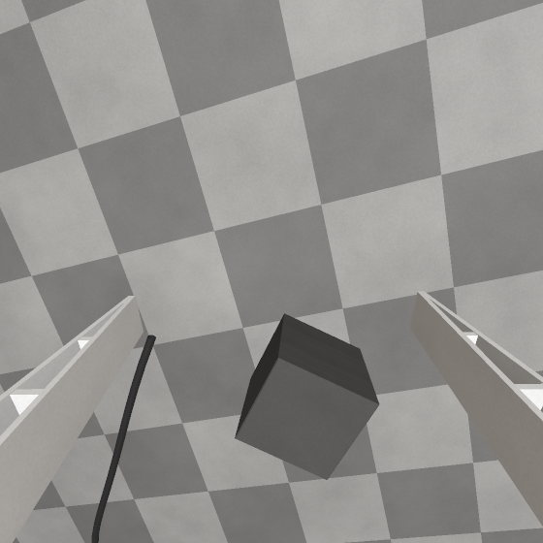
From the lens, the cube near <306, 399> is about 4.8 inches away.
The direct distance between the spot at <439, 245> and the cube near <306, 399> works out to 3.6 inches.
In camera coordinates, the spot at <177, 391> has a depth of 7.1 inches.
The spot at <0, 286> has a depth from the camera of 6.8 inches.
From the lens, the spot at <239, 127> is about 5.5 inches away.
Relative to the camera, the spot at <173, 11> sits at a depth of 5.1 inches.
The distance between the lens and the spot at <439, 245> is 5.7 inches.
